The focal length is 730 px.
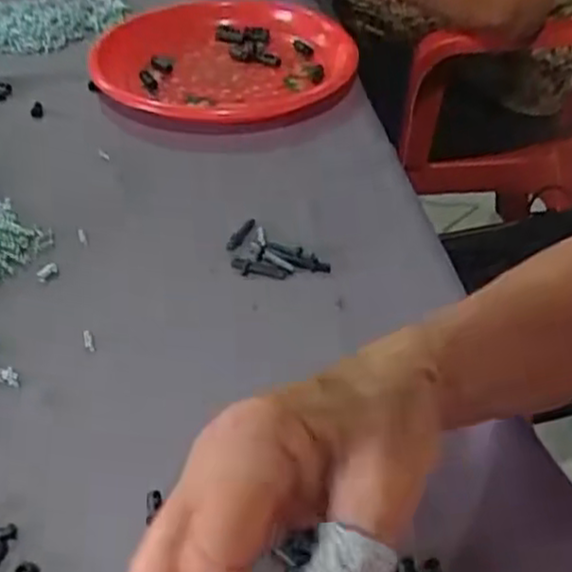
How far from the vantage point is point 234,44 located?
2.246 ft

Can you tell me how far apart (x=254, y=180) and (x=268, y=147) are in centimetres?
4.0

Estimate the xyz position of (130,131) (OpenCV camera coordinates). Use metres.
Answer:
(-0.124, -0.122, 0.585)

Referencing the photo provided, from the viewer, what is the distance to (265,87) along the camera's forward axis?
2.091ft

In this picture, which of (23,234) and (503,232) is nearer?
(23,234)

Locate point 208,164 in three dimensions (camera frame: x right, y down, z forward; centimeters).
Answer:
(-5.7, -8.9, 54.7)

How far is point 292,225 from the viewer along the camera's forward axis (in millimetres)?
496

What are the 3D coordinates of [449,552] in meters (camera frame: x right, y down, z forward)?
(0.069, 0.112, 0.305)

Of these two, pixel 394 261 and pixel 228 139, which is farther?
pixel 228 139

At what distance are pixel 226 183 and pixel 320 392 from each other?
13.28 inches

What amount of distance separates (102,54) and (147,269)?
22.6 centimetres

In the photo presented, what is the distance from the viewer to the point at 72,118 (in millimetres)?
594

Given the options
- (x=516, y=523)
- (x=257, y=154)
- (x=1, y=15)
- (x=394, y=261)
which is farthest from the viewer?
(x=1, y=15)

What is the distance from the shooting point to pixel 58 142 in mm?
564

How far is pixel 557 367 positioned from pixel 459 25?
19.91 inches

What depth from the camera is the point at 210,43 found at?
0.69 metres

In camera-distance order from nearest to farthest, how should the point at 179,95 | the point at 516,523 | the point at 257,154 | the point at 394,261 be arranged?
the point at 516,523, the point at 394,261, the point at 257,154, the point at 179,95

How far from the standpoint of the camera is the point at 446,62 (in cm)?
73.0

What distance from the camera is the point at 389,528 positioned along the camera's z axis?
0.689ft

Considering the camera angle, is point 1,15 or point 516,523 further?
point 1,15

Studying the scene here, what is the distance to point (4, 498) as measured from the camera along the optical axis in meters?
0.33

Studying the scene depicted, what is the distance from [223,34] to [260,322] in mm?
336

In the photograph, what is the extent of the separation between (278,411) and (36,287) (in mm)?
283
